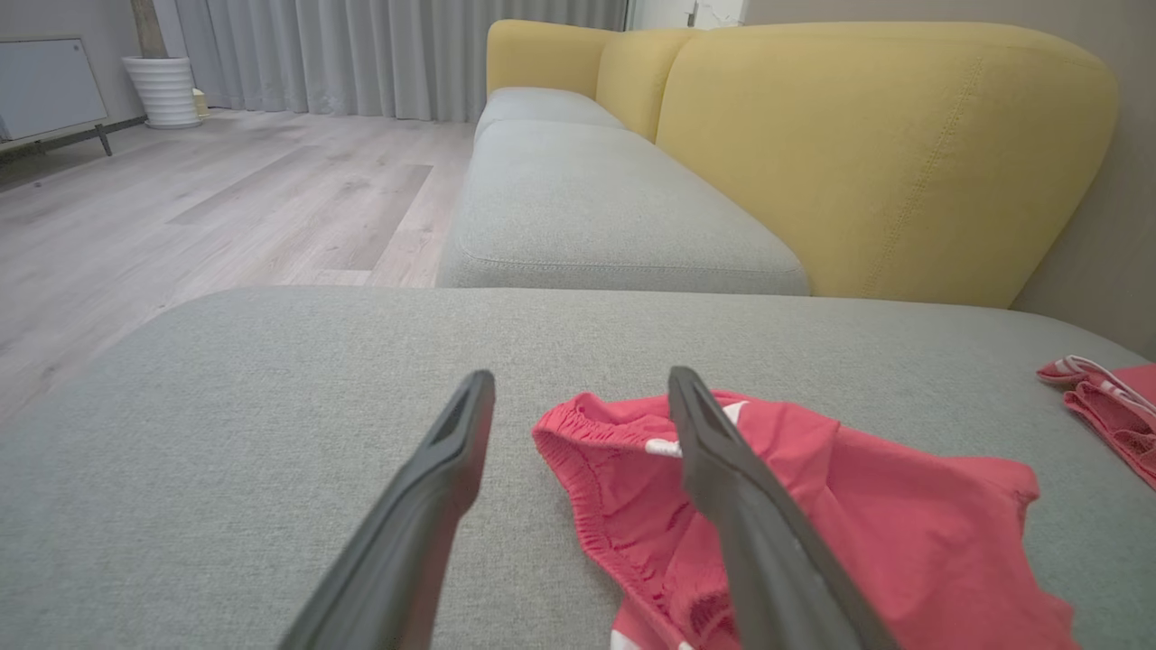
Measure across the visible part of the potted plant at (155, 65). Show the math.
Actual size ≈ 28.7 cm
Opposite edges: (129, 75), (178, 57)
Size in the image = sqrt((178 - 129)^2 + (75 - 57)^2) = 52 px
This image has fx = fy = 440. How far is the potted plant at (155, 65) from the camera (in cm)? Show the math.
Distance = focal length * actual size / size in the image = 440 * 28.7 / 52 = 242.8 cm
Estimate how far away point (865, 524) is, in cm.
17.8
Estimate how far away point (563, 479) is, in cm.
21.0
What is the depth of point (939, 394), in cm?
33.6
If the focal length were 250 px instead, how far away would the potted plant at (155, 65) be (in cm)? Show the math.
Distance = focal length * actual size / size in the image = 250 * 28.7 / 52 = 138.0 cm
